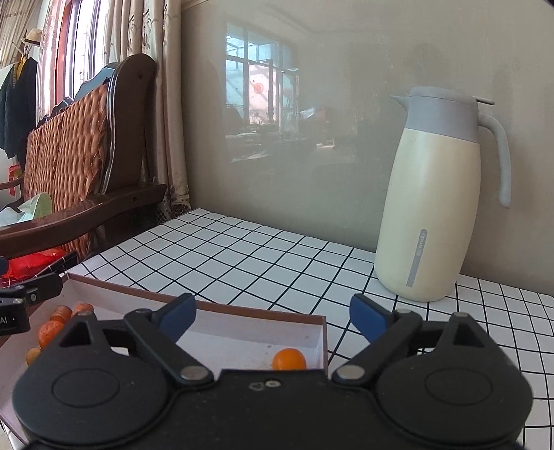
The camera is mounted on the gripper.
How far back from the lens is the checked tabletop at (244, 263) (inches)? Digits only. 16.0
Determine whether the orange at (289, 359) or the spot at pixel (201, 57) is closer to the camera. orange at (289, 359)
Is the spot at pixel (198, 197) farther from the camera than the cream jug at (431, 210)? yes
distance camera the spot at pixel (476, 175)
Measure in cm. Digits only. 25.0
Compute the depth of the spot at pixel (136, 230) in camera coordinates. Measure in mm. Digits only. 574
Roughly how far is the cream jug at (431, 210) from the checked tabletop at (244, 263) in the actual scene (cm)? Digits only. 27.7
